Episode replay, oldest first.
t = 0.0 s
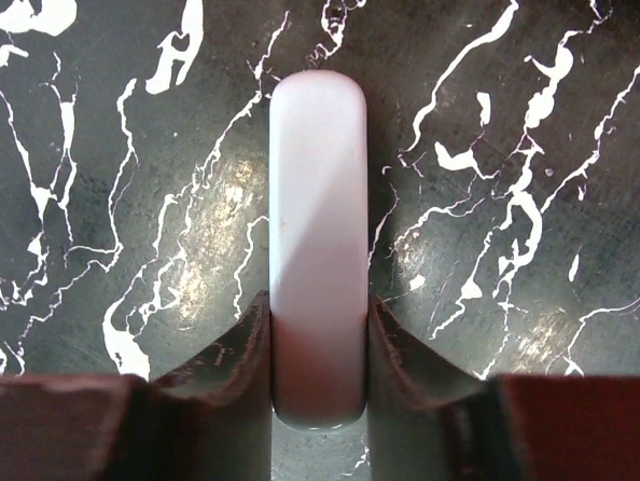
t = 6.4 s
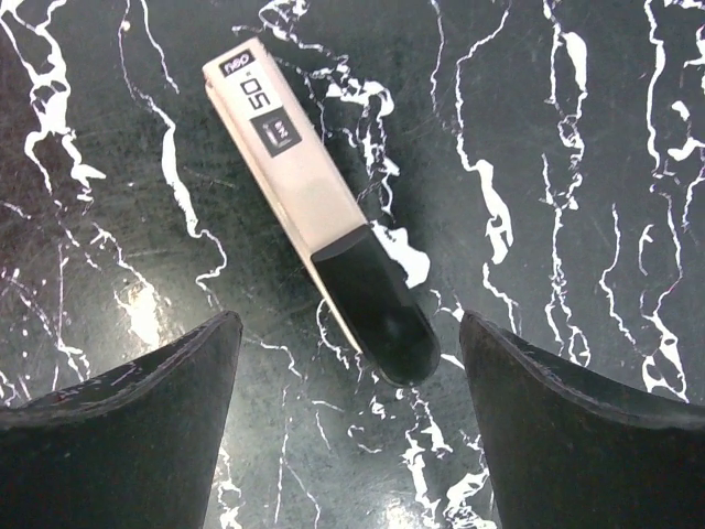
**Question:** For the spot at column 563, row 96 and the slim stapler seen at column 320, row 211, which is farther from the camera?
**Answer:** spot at column 563, row 96

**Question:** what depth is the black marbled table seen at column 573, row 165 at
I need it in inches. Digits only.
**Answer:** 8.6

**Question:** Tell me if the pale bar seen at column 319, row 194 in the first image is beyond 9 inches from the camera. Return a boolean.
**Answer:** false

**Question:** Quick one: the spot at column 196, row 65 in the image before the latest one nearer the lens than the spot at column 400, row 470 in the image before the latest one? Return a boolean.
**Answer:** false

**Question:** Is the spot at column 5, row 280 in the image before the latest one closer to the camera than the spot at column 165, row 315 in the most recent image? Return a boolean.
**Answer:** true

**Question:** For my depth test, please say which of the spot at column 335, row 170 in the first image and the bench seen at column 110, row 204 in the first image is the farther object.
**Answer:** bench seen at column 110, row 204 in the first image

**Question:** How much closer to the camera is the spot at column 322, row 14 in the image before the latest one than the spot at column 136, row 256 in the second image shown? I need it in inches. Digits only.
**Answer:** 1.9

